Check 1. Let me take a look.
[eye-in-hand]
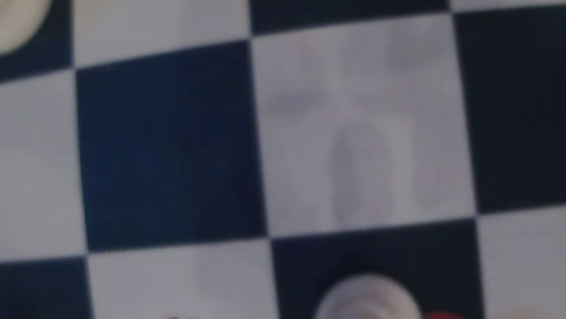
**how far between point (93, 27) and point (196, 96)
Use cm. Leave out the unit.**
2.7

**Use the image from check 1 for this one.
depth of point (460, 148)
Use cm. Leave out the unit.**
12.7

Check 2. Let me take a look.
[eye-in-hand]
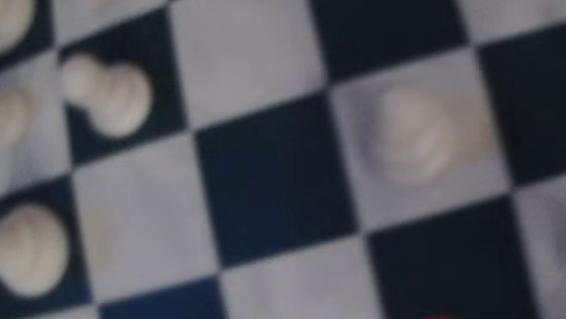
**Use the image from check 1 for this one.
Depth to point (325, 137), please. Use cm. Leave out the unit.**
13.2

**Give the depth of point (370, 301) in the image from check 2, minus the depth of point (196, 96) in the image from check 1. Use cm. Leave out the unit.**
3.8

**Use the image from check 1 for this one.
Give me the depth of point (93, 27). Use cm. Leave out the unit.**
14.1

